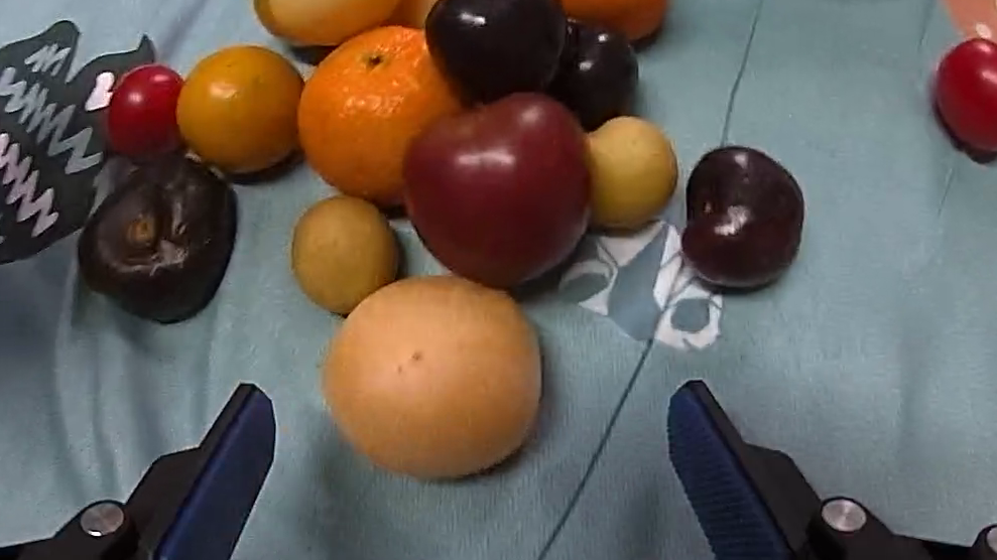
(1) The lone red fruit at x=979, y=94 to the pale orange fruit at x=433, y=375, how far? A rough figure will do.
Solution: Roughly 6 inches in a straight line.
